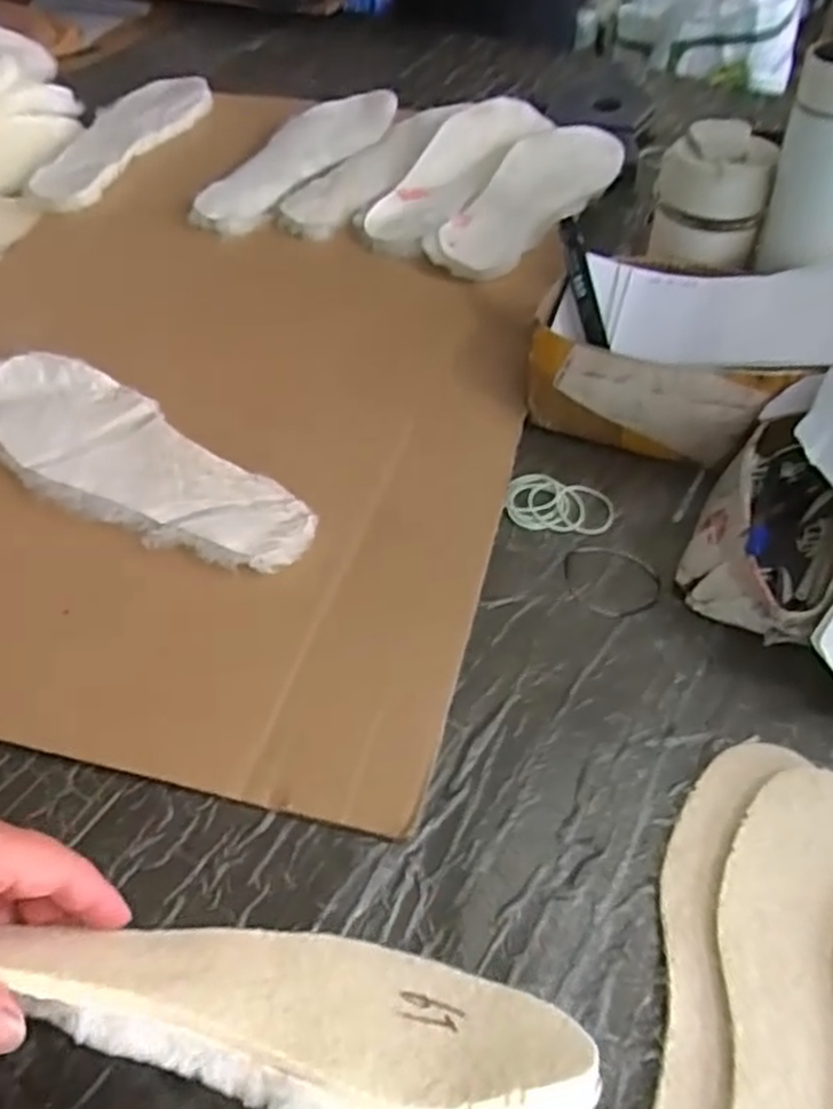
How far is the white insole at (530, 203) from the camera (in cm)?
78.4
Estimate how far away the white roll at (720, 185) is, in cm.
62.4
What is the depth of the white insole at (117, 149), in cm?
87.4
